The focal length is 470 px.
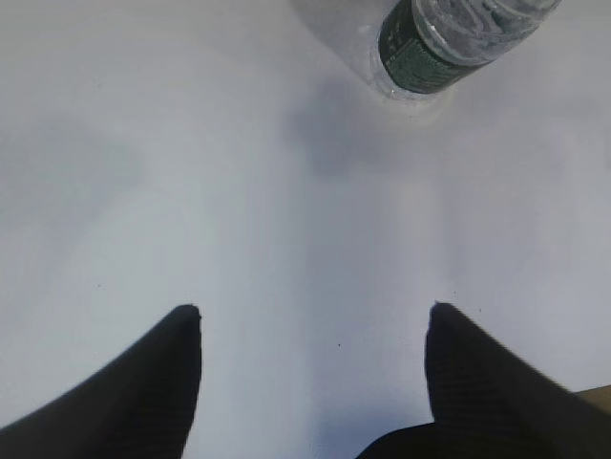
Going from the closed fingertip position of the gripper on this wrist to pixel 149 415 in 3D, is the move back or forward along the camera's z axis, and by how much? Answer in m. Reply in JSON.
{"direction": "back", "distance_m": 0.036}

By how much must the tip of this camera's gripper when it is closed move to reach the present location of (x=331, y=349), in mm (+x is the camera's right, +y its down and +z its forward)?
(15, 59, 194)

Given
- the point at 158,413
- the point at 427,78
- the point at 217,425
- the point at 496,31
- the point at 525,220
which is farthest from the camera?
the point at 525,220

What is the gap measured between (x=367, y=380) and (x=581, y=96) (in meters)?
0.259

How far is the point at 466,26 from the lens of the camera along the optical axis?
22.2 cm

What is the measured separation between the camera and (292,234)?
311 millimetres

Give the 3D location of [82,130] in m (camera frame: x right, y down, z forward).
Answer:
(-0.137, -0.051, 0.290)

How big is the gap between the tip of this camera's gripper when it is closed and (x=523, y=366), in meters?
0.050

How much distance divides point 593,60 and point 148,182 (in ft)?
1.086

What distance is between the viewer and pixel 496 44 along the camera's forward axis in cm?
22.9

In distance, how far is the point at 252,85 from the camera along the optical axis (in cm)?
30.8

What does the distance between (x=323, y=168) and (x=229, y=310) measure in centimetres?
11.1

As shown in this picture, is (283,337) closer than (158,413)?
No

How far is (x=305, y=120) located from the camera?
314mm

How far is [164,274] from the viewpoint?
29.7 centimetres

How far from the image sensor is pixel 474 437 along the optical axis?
3.61 inches

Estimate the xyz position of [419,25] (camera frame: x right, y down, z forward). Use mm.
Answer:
(58, -97, 243)

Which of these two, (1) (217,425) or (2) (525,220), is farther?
(2) (525,220)

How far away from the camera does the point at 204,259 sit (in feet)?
0.988

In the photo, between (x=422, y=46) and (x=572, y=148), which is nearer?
(x=422, y=46)

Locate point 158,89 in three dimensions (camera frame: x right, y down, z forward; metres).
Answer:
(-0.093, -0.079, 0.298)

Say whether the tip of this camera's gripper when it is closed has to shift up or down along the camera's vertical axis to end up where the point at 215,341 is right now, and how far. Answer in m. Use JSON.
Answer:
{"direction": "down", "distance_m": 0.050}

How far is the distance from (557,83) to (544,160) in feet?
0.187

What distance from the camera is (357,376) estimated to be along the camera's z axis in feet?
1.040

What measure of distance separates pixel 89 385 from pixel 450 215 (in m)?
0.287

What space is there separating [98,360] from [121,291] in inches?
1.71

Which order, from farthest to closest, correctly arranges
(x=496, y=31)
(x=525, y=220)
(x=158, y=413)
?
(x=525, y=220) → (x=496, y=31) → (x=158, y=413)
